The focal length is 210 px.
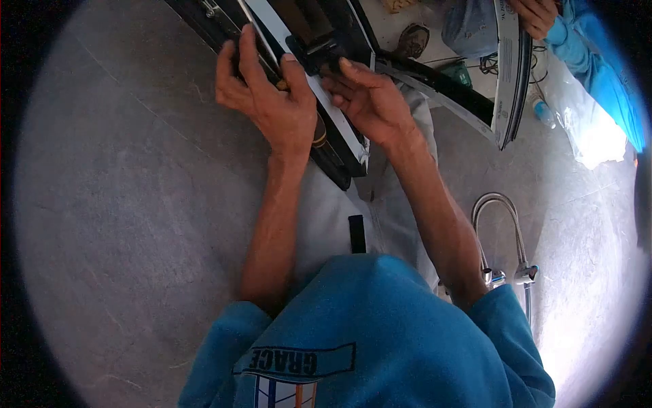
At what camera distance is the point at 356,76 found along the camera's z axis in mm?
208

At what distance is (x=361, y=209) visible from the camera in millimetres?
398

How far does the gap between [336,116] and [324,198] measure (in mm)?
138

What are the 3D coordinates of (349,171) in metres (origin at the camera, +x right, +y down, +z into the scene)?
(0.030, -0.052, 0.372)

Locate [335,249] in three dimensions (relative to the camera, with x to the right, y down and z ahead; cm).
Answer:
(0.4, 8.0, 33.5)

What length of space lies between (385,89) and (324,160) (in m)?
0.167

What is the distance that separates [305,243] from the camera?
0.317 meters

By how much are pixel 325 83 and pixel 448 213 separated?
0.234m

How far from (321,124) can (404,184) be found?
133 millimetres

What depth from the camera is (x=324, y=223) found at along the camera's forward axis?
0.342 metres

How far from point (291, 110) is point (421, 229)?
0.753ft

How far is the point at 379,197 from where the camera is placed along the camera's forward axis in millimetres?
435

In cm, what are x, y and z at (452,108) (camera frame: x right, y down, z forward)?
(28.8, -22.3, 40.5)

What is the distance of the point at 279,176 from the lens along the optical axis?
8.95 inches

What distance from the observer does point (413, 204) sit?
0.882 ft

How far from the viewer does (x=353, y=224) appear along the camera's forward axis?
35.6 cm

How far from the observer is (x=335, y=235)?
0.344 metres
